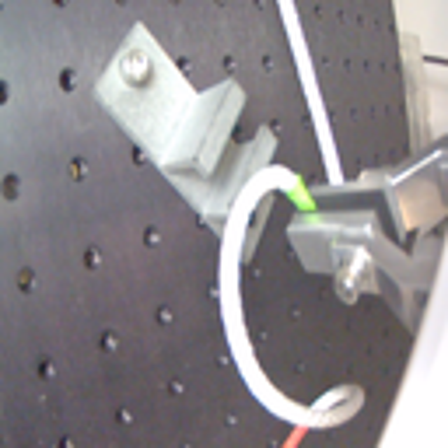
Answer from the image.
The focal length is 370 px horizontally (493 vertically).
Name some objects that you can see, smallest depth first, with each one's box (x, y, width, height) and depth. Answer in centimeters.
1. metal screw: [119, 49, 35, 39]; 12.6 cm
2. silver metal bracket: [94, 24, 182, 238]; 13.4 cm

